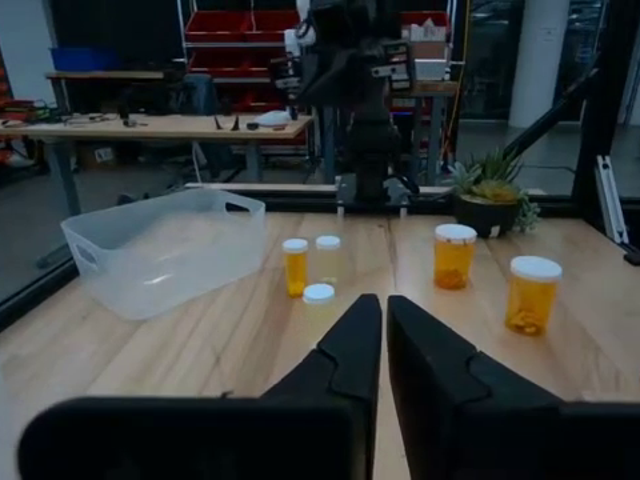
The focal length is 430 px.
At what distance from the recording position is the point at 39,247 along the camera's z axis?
3075 mm

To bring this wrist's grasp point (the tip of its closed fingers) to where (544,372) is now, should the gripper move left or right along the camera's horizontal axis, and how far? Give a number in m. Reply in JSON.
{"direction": "right", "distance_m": 0.175}

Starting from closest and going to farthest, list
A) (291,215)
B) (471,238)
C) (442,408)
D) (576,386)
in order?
(442,408) < (576,386) < (471,238) < (291,215)

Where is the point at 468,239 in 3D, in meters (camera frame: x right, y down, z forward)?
(0.167, -0.001, 0.474)

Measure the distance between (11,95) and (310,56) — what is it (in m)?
5.85

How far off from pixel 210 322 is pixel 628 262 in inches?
21.19

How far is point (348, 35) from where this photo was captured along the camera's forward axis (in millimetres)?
494

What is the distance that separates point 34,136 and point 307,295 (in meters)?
2.60

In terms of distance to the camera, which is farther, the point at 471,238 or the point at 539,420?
the point at 471,238

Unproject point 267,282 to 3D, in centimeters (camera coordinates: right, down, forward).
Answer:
(-6.2, 5.0, 52.2)

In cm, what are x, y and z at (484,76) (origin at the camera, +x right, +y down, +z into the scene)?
(203.4, -201.5, 518.6)

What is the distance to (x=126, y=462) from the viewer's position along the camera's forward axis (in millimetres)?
37

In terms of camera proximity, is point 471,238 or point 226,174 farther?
point 226,174

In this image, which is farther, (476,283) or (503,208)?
(503,208)

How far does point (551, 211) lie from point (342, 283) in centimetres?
44.5

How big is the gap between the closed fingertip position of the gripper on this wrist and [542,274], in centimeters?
33.2

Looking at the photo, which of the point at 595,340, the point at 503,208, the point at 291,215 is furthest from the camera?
the point at 291,215

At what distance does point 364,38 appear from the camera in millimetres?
499

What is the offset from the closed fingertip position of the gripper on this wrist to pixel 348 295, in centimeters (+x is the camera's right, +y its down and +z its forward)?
(1.6, 4.3, 38.1)

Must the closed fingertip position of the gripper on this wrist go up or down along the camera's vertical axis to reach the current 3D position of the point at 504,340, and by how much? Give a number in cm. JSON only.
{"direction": "down", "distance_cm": 7.6}

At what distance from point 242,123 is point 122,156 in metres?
3.08

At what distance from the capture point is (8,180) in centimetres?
473.7

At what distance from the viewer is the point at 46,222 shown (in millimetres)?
3539

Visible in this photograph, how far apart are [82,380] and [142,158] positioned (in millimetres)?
5162

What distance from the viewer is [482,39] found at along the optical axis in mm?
5045

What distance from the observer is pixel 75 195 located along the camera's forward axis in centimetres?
309.6

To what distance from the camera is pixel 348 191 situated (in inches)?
30.21
